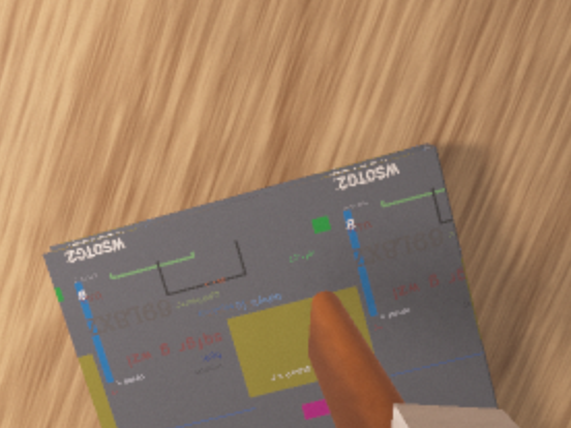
Estimate the camera's range to the book at (x=247, y=389). Reply in plain English. Seen from the camera, the book at (x=247, y=389) lies at a depth of 23 centimeters.
Give me the depth of the point at (x=178, y=149). Reply in plain English. The distance from the camera to the point at (x=178, y=149) is 21 centimeters.
Tell me the distance from the camera to the point at (x=65, y=162). Reply in plain English. The distance from the camera to the point at (x=65, y=162) is 20 centimeters.
Depth difference? the point at (x=187, y=371) vs. the point at (x=58, y=69). Reply in plain English. With the point at (x=58, y=69) set to zero depth, the point at (x=187, y=371) sits at 3 centimeters.
